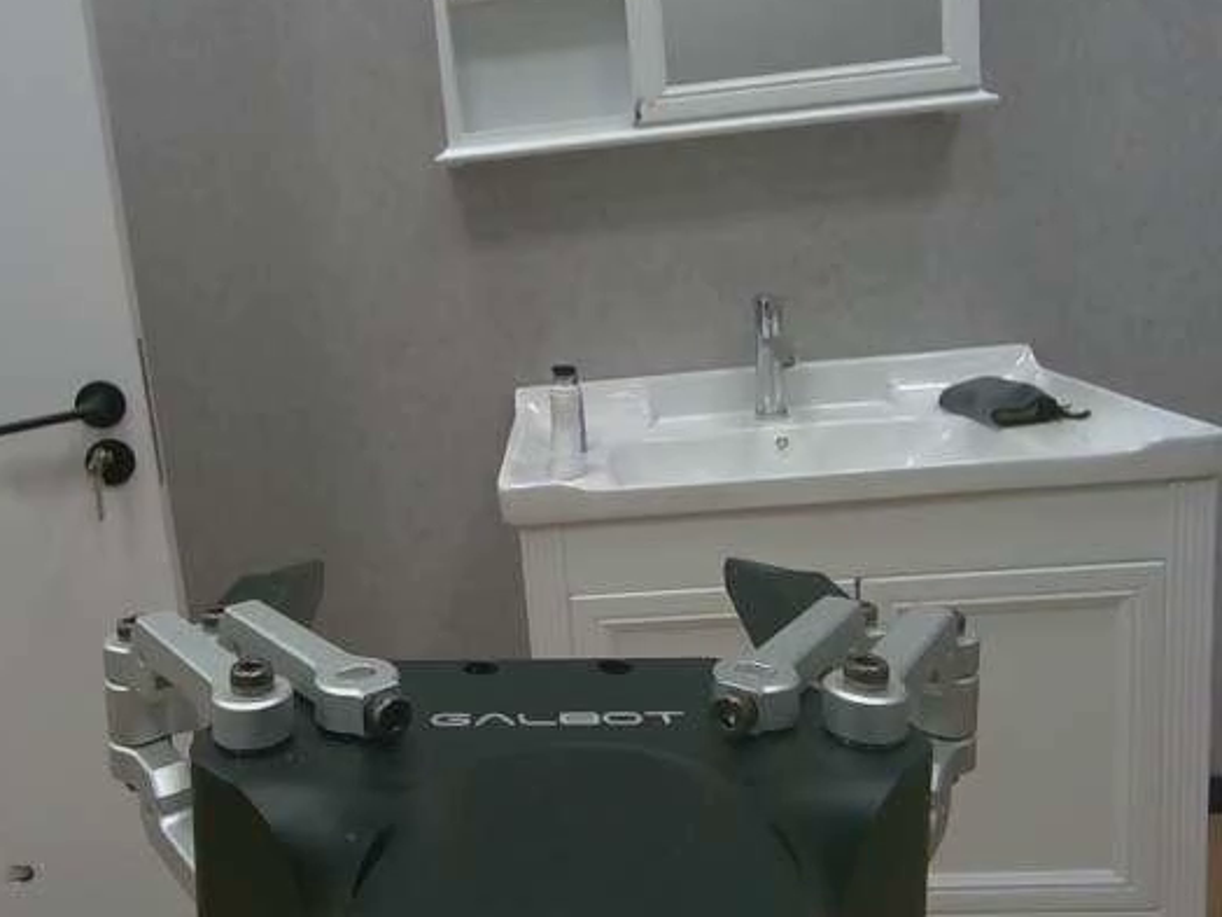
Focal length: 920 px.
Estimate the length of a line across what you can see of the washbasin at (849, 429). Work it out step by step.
Physical size: about 79.7 cm
Opposite edges: (504, 455), (1160, 407)
Size in the image = sqrt((1160 - 504)^2 + (455 - 407)^2) = 658 px
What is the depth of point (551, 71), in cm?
142.4
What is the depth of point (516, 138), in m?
1.36
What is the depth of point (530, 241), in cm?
147.7
